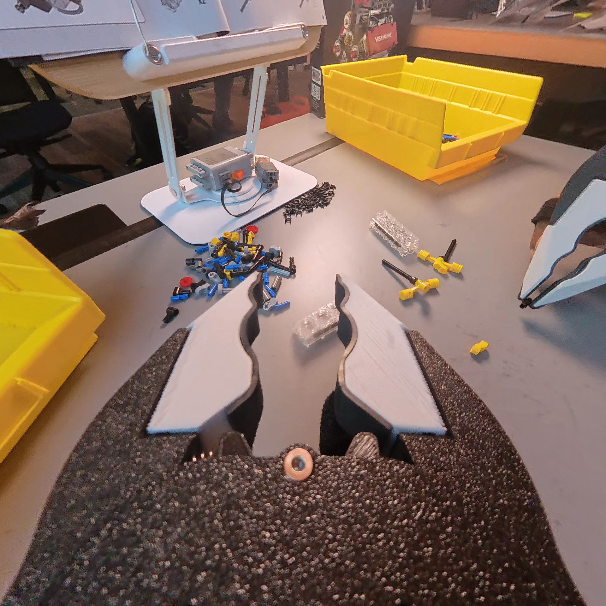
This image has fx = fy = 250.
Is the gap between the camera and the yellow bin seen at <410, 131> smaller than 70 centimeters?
Yep
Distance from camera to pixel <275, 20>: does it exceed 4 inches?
Yep
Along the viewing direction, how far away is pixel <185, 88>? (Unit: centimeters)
189.8 centimeters
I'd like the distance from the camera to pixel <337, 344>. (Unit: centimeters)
22.1 centimeters
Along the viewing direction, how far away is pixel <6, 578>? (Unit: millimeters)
134 millimeters
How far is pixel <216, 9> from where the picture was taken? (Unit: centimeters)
21.6 centimeters
